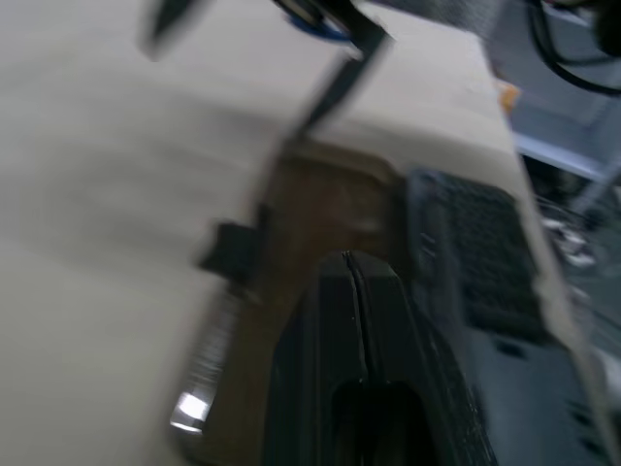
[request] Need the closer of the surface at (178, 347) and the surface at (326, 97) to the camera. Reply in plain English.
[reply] The surface at (178, 347) is closer to the camera.
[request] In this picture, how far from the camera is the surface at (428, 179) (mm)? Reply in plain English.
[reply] Close to 260 millimetres.
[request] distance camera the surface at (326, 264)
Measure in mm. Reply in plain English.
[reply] Roughly 82 millimetres.
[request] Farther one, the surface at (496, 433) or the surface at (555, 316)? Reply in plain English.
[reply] The surface at (555, 316) is farther.
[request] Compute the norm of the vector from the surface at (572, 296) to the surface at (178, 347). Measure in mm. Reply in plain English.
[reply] 221 millimetres or so.
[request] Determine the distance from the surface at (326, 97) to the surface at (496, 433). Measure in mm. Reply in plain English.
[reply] ~167 millimetres
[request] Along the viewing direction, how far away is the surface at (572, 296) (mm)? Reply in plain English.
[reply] The camera is 225 millimetres from the surface at (572, 296).
